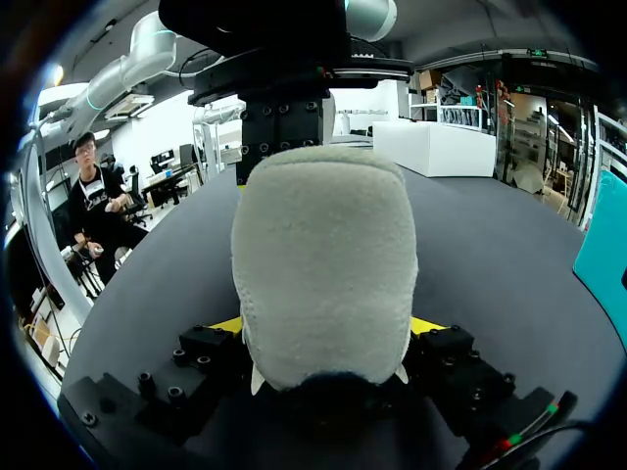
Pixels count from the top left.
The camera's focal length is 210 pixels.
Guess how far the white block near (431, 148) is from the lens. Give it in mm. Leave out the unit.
423
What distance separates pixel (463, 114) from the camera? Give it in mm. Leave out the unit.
2386
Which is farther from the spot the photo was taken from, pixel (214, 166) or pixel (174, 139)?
pixel (174, 139)
